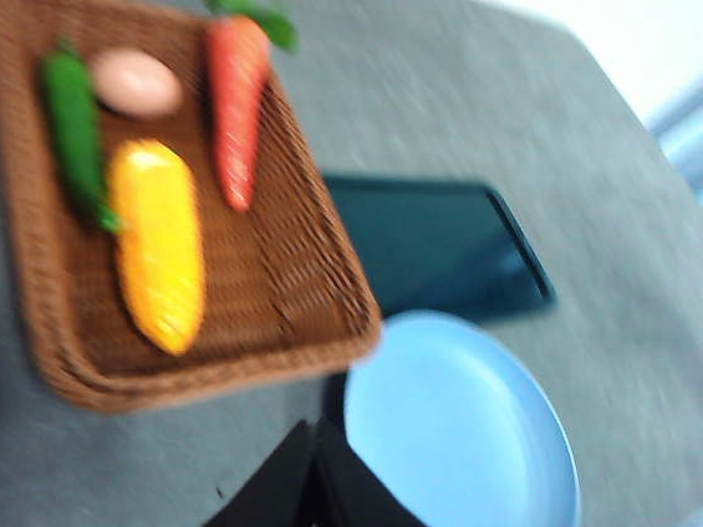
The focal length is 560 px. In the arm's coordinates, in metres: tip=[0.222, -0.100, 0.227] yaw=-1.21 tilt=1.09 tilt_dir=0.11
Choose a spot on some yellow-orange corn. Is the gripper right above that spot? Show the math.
Yellow-orange corn: at (159, 244)
Where the gripper would land: below the picture
Error right in the picture ≈ -0.030 m
Error up in the picture ≈ 0.172 m
Picture right, in the arm's axes = (cos(yaw), sin(yaw)) = (cos(-1.21), sin(-1.21)) = (0.353, -0.936)
Picture up, in the arm's axes = (-sin(yaw), cos(yaw)) = (0.936, 0.353)
Move = error right * picture right + error up * picture up = -0.030 * (0.353, -0.936) + 0.172 * (0.936, 0.353) = (0.150, 0.089) m
Goal = tip + move = (0.222, -0.100) + (0.150, 0.089) = (0.372, -0.011) m
Length of the move = sqrt(0.150^2 + 0.089^2) = 0.174 m
Lined up (within 0.02 m)? 0.174 >= 0.02, so no
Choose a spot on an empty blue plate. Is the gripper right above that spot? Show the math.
Empty blue plate: at (460, 441)
Where the gripper would land: below the picture
Error right in the picture ≈ 0.216 m
Error up in the picture ≈ 0.126 m
Picture right, in the arm's axes = (cos(yaw), sin(yaw)) = (cos(-1.21), sin(-1.21)) = (0.353, -0.936)
Picture up, in the arm's axes = (-sin(yaw), cos(yaw)) = (0.936, 0.353)
Move = error right * picture right + error up * picture up = 0.216 * (0.353, -0.936) + 0.126 * (0.936, 0.353) = (0.194, -0.158) m
Goal = tip + move = (0.222, -0.100) + (0.194, -0.158) = (0.416, -0.258) m
Length of the move = sqrt(0.194^2 + (-0.158)^2) = 0.250 m
Lined up (within 0.02 m)? 0.250 >= 0.02, so no
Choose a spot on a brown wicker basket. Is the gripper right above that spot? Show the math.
Brown wicker basket: at (317, 281)
Where the gripper would land: below the picture
Error right in the picture ≈ 0.076 m
Error up in the picture ≈ 0.193 m
Picture right, in the arm's axes = (cos(yaw), sin(yaw)) = (cos(-1.21), sin(-1.21)) = (0.353, -0.936)
Picture up, in the arm's axes = (-sin(yaw), cos(yaw)) = (0.936, 0.353)
Move = error right * picture right + error up * picture up = 0.076 * (0.353, -0.936) + 0.193 * (0.936, 0.353) = (0.207, -0.003) m
Goal = tip + move = (0.222, -0.100) + (0.207, -0.003) = (0.429, -0.103) m
Length of the move = sqrt(0.207^2 + (-0.003)^2) = 0.207 m
Lined up (within 0.02 m)? 0.207 >= 0.02, so no
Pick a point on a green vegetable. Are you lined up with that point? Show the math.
Green vegetable: at (75, 131)
Where the gripper would land: below the picture
Error right in the picture ≈ -0.093 m
Error up in the picture ≈ 0.251 m
Picture right, in the arm's axes = (cos(yaw), sin(yaw)) = (cos(-1.21), sin(-1.21)) = (0.353, -0.936)
Picture up, in the arm's axes = (-sin(yaw), cos(yaw)) = (0.936, 0.353)
Move = error right * picture right + error up * picture up = -0.093 * (0.353, -0.936) + 0.251 * (0.936, 0.353) = (0.202, 0.176) m
Goal = tip + move = (0.222, -0.100) + (0.202, 0.176) = (0.424, 0.076) m
Length of the move = sqrt(0.202^2 + 0.176^2) = 0.268 m
Lined up (within 0.02 m)? 0.268 >= 0.02, so no
